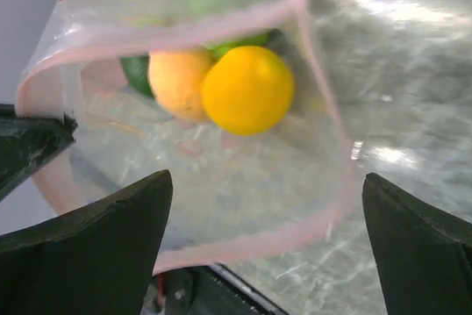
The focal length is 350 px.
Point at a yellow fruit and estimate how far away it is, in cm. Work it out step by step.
Pixel: (247, 95)
Edge pixels: (216, 124), (281, 59)
Size in pixels = sqrt((281 - 216)**2 + (124 - 59)**2) = 92 px
Physical size ~ 7.0 cm
Distance from the camera = focal length * physical size / size in pixels = 350 * 7.0 / 92 = 26.6 cm
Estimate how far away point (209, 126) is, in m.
0.39
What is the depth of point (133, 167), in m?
0.49
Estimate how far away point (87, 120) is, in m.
0.55
